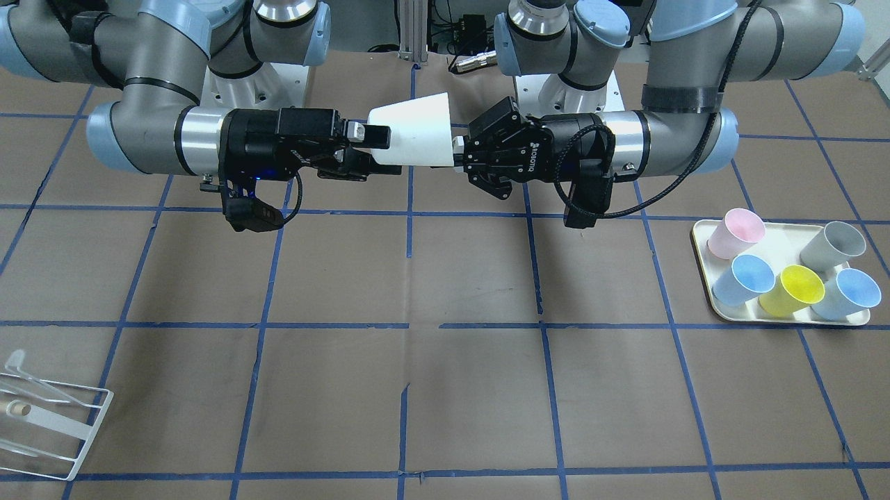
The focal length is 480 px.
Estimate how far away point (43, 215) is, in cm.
92.9
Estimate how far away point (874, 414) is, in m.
0.808
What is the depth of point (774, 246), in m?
0.964
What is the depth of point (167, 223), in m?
0.934
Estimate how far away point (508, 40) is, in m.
0.915
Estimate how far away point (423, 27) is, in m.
1.118
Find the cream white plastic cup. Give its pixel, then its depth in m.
(421, 135), 0.481 m
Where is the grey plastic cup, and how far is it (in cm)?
(831, 248), 89.2 cm
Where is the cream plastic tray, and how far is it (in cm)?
(710, 265), 93.9 cm
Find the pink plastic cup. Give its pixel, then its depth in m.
(740, 228), 0.934 m
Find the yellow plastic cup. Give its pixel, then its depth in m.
(797, 286), 0.874 m
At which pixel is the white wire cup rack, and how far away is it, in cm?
(95, 415), 74.6 cm
